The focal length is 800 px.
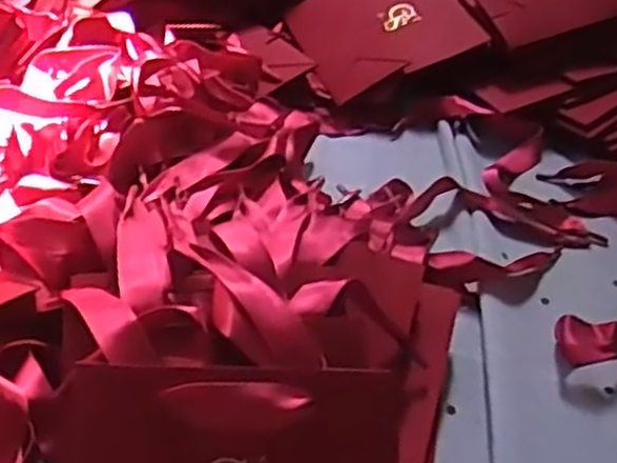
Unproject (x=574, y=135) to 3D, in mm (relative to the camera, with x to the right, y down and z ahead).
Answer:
(214, -79, 680)

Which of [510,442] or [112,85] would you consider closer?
[510,442]

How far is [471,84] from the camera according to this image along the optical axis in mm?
703

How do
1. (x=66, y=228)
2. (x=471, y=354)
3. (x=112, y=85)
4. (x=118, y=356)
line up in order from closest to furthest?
(x=118, y=356)
(x=66, y=228)
(x=471, y=354)
(x=112, y=85)

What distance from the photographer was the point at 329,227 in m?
0.461

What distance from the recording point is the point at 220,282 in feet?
1.193

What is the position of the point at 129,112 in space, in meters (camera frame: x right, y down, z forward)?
(-0.124, -0.083, 0.547)

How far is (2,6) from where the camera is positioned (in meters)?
0.561

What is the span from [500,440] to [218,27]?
448mm

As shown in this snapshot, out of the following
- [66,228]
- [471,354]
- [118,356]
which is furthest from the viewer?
[471,354]

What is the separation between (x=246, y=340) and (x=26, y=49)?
1.071ft

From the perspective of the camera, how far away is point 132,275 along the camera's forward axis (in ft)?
1.266

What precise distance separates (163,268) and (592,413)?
26.0cm

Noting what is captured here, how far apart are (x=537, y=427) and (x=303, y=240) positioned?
0.161 m

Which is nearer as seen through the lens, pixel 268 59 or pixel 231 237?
pixel 231 237

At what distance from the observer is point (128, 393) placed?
0.336 metres

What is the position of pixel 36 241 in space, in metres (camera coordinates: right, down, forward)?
(-0.154, 0.006, 0.442)

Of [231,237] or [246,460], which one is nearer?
[246,460]

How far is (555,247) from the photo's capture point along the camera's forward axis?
57.9 cm

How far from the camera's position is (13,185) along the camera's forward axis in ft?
1.601

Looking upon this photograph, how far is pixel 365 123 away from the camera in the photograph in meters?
0.692

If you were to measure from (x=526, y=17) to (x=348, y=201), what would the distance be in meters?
0.268

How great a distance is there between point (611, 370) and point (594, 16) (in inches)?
14.26
